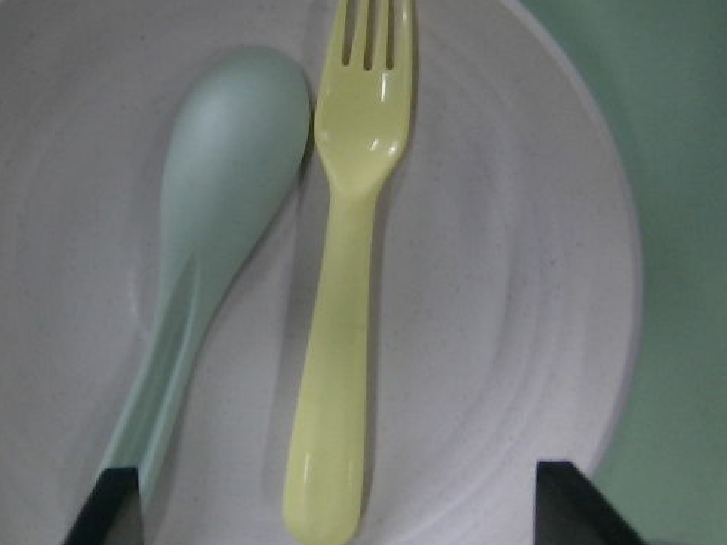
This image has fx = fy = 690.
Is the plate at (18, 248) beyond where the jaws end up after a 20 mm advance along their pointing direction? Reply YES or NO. YES
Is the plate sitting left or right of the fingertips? left
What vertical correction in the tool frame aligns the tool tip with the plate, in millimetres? 50 mm up
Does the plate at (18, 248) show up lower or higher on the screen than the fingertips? higher
